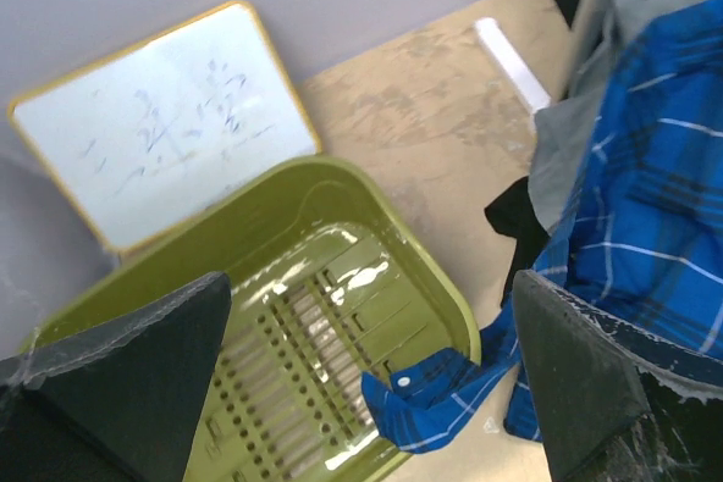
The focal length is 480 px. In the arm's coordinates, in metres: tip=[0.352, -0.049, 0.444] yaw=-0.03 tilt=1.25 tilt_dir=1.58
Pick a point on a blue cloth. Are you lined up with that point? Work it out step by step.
Blue cloth: at (666, 239)
Spot straight below the gripper: (420, 365)
Error right in the picture ≈ 0.231 m
Error up in the picture ≈ 0.104 m
Picture right, in the arm's axes = (cos(yaw), sin(yaw)) = (cos(-0.03), sin(-0.03)) = (1.000, -0.030)
Picture up, in the arm's axes = (-sin(yaw), cos(yaw)) = (0.030, 1.000)
Move = error right × picture right + error up × picture up = 0.231 × (1.000, -0.030) + 0.104 × (0.030, 1.000) = (0.234, 0.097) m
New position = tip + move = (0.352, -0.049) + (0.234, 0.097) = (0.586, 0.048) m
Distance to move = √(0.234² + 0.097²) = 0.253 m
Lined up (within 0.02 m)? 0.253 ≥ 0.02, so no
